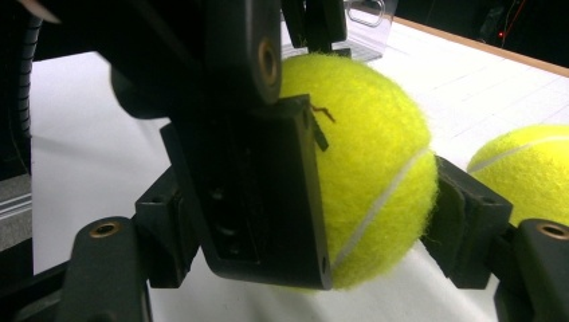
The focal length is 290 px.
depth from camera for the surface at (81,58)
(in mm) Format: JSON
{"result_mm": 327}
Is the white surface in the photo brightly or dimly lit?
Brightly lit
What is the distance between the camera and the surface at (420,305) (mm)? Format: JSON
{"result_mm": 133}
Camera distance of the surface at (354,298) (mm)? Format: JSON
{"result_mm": 134}
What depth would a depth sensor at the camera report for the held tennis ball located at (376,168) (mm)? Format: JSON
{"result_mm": 53}
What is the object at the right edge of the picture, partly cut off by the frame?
A yellow-green tennis ball
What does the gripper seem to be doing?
It seems to be grasping a tennis ball over a white surface.
